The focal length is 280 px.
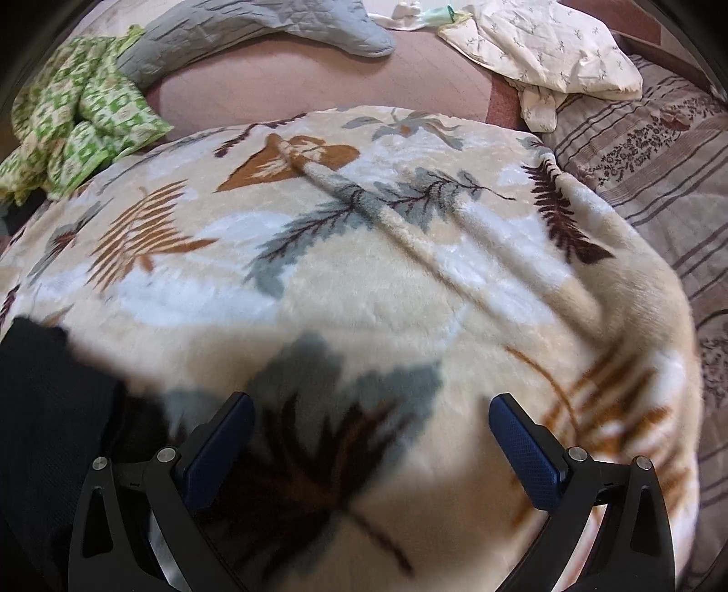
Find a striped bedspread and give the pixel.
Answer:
[650, 154]

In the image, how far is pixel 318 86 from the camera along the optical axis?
0.340 m

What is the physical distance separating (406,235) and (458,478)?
132mm

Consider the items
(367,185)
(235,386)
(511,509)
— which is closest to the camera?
(511,509)

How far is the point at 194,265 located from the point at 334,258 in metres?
0.093

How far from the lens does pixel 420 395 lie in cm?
11.4

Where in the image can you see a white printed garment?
[546, 49]

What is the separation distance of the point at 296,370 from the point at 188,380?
0.056 meters

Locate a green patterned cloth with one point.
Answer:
(82, 122)

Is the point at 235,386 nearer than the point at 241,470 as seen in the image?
No

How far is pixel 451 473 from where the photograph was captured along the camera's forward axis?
0.094 meters

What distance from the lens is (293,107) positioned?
1.186 feet

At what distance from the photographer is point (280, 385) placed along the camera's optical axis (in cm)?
11.5

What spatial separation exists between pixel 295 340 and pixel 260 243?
0.079 m

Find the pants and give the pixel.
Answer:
(46, 410)

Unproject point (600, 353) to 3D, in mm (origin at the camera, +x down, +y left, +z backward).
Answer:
(22, -127, -115)

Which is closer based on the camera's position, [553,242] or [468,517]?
[468,517]

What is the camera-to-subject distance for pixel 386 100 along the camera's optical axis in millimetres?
359

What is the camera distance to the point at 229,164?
0.782ft

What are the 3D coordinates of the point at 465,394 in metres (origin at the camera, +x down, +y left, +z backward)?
(0.035, -0.041, -0.114)

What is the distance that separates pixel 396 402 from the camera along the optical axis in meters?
0.112
